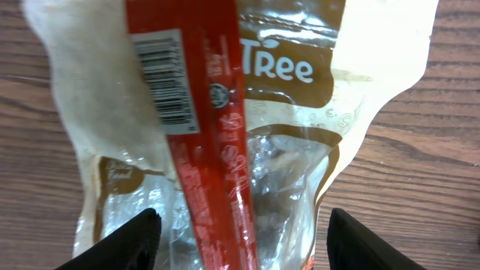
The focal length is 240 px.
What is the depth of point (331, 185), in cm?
14.1
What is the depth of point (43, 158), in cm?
12.3
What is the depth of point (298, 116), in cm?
9.3
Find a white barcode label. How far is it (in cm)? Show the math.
Position in the image: (159, 46)
Edges: (155, 32), (175, 133)
Size in the image = √((175 - 155)² + (133 - 32)²) = 103 px
True size ≈ 3.1 cm
Distance from the camera = focal length · true size / size in the image = 240 · 3.1 / 103 = 7.2 cm
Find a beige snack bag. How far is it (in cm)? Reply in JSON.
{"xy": [335, 52], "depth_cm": 9.2}
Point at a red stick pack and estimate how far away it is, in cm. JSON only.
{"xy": [184, 30], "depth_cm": 6.7}
